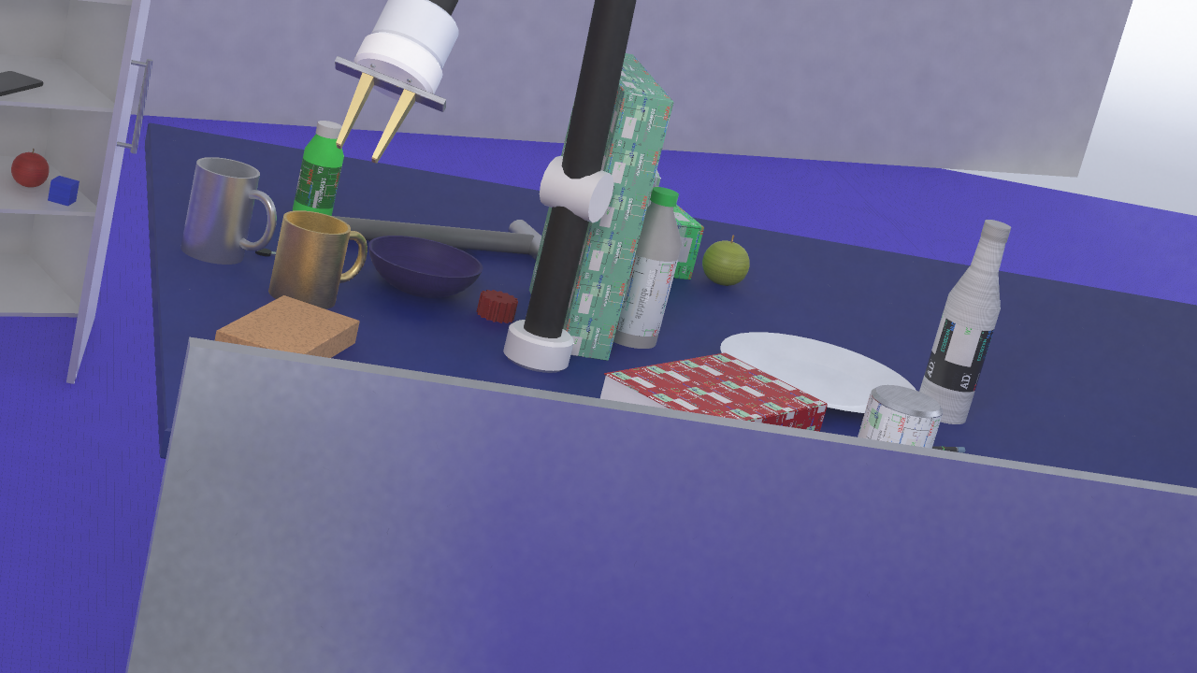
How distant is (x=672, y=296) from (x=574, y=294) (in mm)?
340

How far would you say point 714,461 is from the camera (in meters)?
1.95

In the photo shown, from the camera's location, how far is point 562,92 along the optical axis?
254.56 inches

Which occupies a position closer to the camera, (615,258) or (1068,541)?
(1068,541)

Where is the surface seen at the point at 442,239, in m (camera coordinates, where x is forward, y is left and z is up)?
(2.734, 0.187, 0.116)

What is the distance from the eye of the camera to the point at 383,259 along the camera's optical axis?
2.52 m

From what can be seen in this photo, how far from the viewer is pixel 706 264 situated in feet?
9.39

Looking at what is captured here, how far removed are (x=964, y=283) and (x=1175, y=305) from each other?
35.79 inches

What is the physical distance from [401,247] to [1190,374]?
3.579ft

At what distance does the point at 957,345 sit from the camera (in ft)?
8.35

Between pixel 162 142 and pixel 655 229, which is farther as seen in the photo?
pixel 162 142

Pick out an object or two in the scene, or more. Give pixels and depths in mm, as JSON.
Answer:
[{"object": "bowl", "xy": [424, 265], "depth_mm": 2622}]

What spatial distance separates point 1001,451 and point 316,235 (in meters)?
0.79

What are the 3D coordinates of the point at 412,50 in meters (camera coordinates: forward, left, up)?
(1.931, 0.157, 0.242)

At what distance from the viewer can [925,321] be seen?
9.662 ft

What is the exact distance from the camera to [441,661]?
1971mm

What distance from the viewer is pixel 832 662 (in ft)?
6.72

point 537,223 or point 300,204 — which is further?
point 537,223
